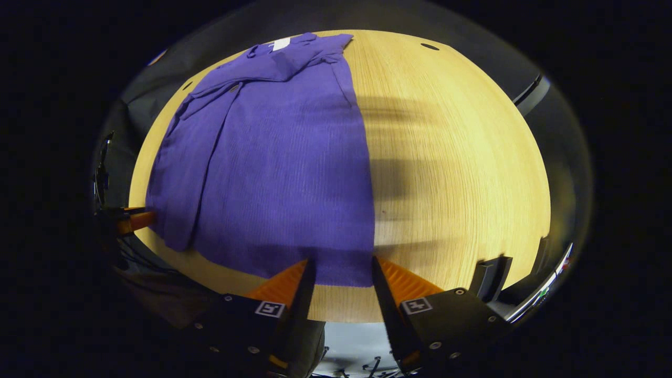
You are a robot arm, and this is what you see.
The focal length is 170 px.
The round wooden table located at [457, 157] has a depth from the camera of 0.15 m.
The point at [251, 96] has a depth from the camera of 0.18 m.
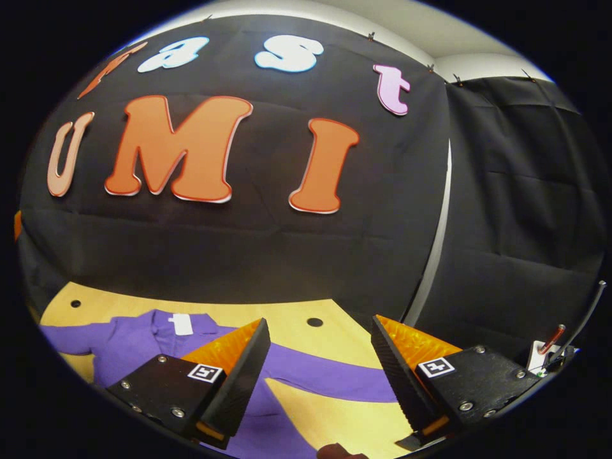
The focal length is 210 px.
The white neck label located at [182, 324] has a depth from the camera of 0.44 m.
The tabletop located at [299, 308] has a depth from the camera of 0.67 m.
